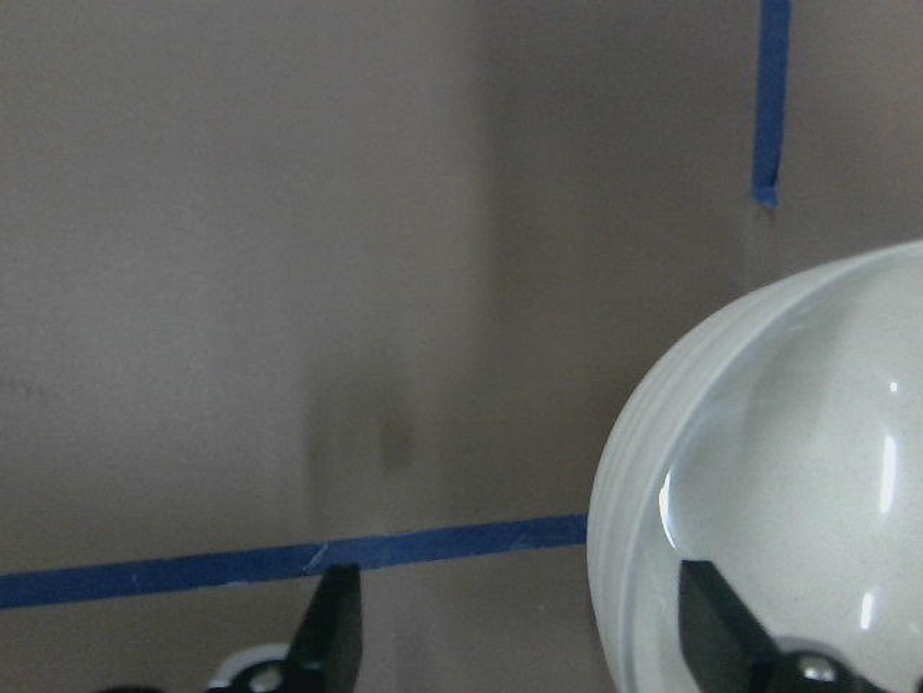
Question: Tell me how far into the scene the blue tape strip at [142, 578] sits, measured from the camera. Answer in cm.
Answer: 18.1

